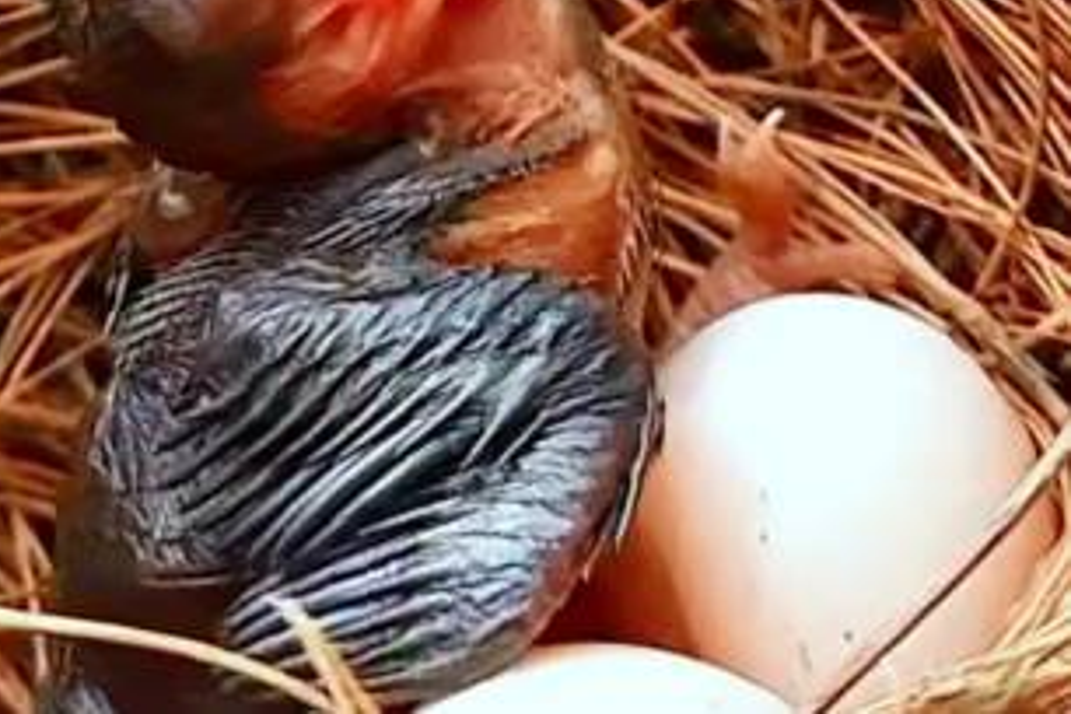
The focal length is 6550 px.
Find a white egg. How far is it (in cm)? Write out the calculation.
Location: (824, 498)
Edge pixels: (607, 628), (999, 393)
Span in pixels = sqrt((999 - 607)^2 + (628 - 393)^2) = 457 px
Physical span: about 1.7 cm
Distance = focal length * physical span / span in pixels = 6550 * 1.7 / 457 = 24.4 cm
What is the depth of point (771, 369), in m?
0.248
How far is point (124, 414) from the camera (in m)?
0.249
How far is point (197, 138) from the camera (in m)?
0.248
